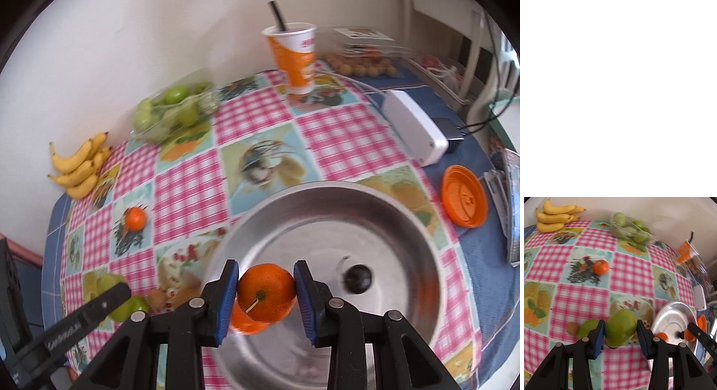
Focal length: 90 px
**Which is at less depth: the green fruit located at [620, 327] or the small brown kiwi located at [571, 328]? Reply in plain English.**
Measured from the camera, the closer of the green fruit located at [620, 327] and the small brown kiwi located at [571, 328] is the green fruit.

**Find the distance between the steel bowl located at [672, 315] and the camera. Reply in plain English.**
The steel bowl located at [672, 315] is at a depth of 234mm.

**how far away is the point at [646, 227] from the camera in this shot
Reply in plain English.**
The point at [646, 227] appears at a camera distance of 309mm.

